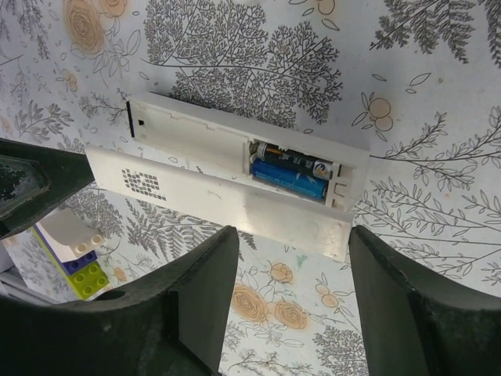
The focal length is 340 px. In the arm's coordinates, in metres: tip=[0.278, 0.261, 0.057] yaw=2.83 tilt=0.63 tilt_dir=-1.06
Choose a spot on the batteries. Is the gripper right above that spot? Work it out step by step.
Batteries: pixel (289, 171)
Where the gripper would land: (299, 227)
Error right in the image ≈ -0.019 m
Error up in the image ≈ 0.014 m
Image right, in the arm's axes = (cos(yaw), sin(yaw)) = (cos(2.83), sin(2.83)) = (-0.952, 0.307)
Image up, in the arm's axes = (-sin(yaw), cos(yaw)) = (-0.307, -0.952)
Move = error right · image right + error up · image up = -0.019 · (-0.952, 0.307) + 0.014 · (-0.307, -0.952) = (0.014, -0.019) m
Goal = tip + move = (0.278, 0.261) + (0.014, -0.019) = (0.292, 0.242) m
Distance to move = √(0.014² + (-0.019)²) = 0.024 m
Lined up (within 0.02 m)? 0.024 ≥ 0.02, so no
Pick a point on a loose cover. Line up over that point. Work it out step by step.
Loose cover: pixel (219, 200)
Where the gripper would land: (299, 227)
Error right in the image ≈ -0.041 m
Error up in the image ≈ 0.007 m
Image right, in the arm's axes = (cos(yaw), sin(yaw)) = (cos(2.83), sin(2.83)) = (-0.952, 0.307)
Image up, in the arm's axes = (-sin(yaw), cos(yaw)) = (-0.307, -0.952)
Move = error right · image right + error up · image up = -0.041 · (-0.952, 0.307) + 0.007 · (-0.307, -0.952) = (0.037, -0.019) m
Goal = tip + move = (0.278, 0.261) + (0.037, -0.019) = (0.315, 0.242) m
Distance to move = √(0.037² + (-0.019)²) = 0.042 m
Lined up already (within 0.02 m)? 0.042 ≥ 0.02, so no
